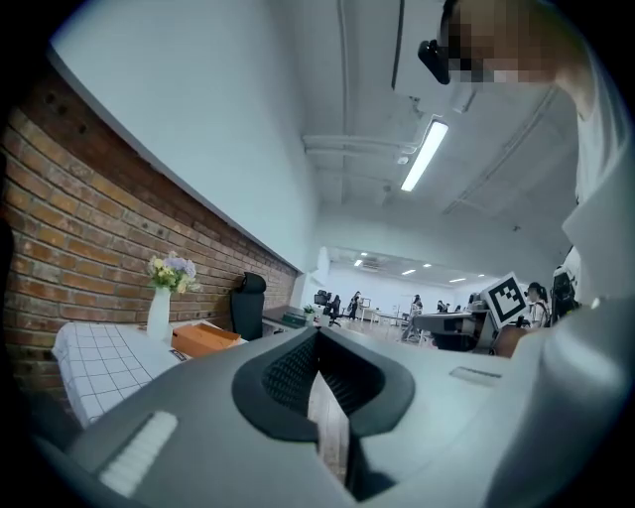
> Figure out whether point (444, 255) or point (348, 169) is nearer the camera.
point (348, 169)
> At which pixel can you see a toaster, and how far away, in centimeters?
toaster not visible
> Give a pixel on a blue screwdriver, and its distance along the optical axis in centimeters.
not in the image
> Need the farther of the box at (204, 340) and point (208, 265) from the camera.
point (208, 265)
